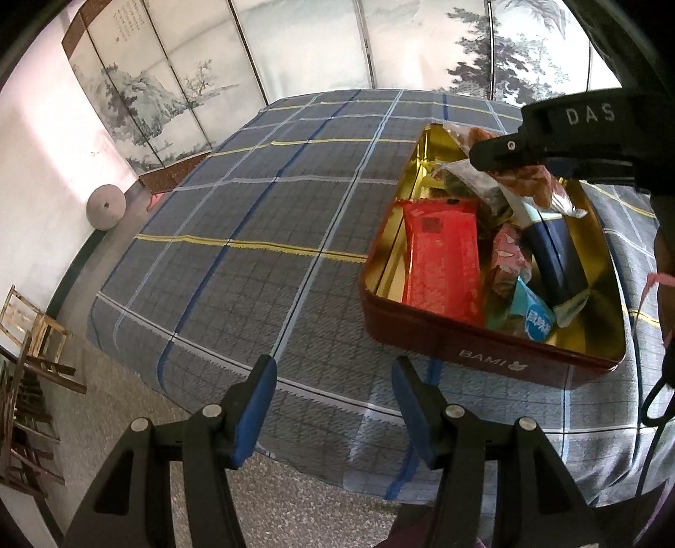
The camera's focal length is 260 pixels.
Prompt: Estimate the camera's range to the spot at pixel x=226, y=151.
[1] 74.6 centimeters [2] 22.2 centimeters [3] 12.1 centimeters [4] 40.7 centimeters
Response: [4]

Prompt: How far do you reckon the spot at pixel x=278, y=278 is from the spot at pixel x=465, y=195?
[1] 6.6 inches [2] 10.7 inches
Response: [1]

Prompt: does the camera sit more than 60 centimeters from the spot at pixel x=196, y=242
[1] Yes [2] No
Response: [2]

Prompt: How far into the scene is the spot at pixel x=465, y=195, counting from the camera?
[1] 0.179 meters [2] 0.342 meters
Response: [1]

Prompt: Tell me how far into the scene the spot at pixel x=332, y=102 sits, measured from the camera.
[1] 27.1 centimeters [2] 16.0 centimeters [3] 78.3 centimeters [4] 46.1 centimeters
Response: [4]

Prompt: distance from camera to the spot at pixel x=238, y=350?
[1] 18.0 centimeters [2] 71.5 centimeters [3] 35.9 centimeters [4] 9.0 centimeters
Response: [1]

